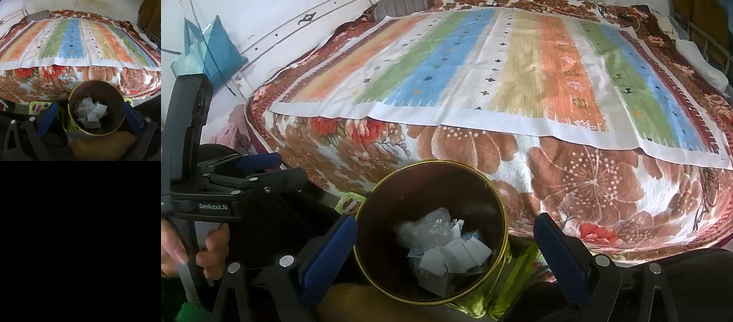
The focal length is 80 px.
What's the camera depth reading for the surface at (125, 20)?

around 98.2 centimeters

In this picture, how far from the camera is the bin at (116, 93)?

around 35.0 centimeters

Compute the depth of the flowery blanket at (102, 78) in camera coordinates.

around 35.3 centimeters

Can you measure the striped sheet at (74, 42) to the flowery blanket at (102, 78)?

around 25.9 centimeters

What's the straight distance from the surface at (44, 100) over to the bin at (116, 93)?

around 47.9 centimeters

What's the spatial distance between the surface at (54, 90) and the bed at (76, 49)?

around 23.8 centimeters

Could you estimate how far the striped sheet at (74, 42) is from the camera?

around 43.0 centimeters

